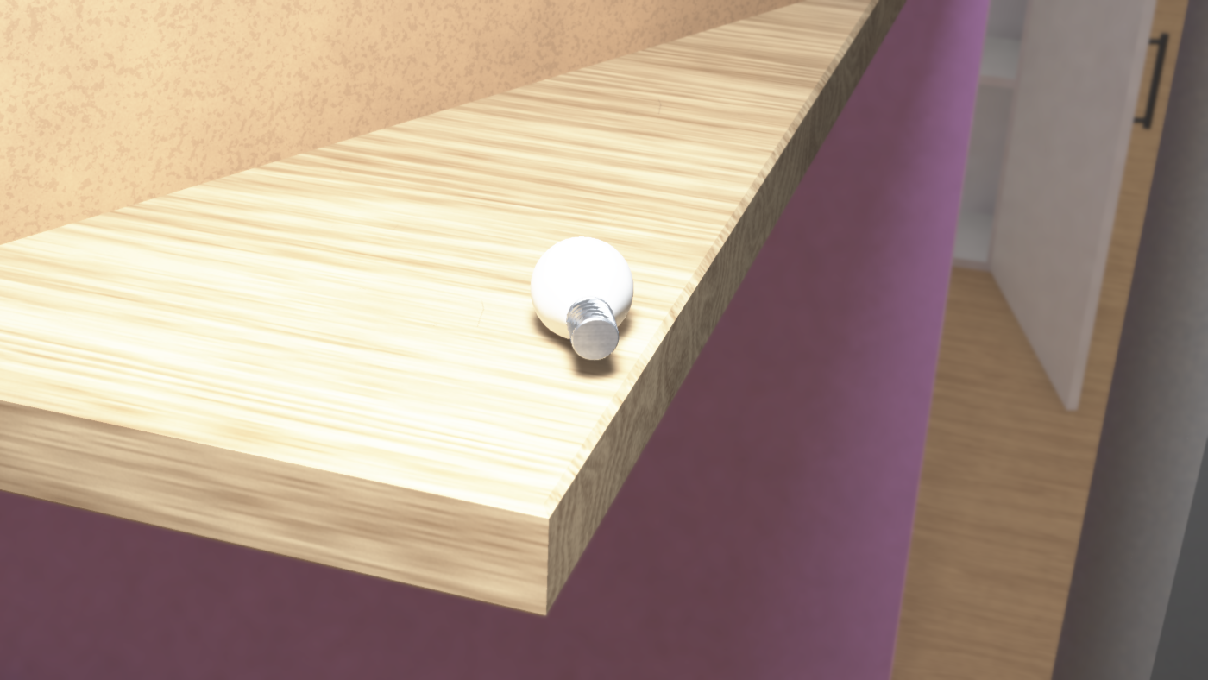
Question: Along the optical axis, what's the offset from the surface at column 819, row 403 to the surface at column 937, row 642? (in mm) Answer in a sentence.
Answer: It's 550 mm farther away.

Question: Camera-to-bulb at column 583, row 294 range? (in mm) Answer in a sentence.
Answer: It's 426 mm away.

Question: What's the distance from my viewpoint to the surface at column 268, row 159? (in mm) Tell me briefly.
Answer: About 540 mm.

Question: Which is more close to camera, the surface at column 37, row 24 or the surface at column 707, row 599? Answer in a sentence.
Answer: I'd say the surface at column 37, row 24.

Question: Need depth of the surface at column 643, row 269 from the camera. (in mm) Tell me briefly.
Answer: Roughly 484 mm.

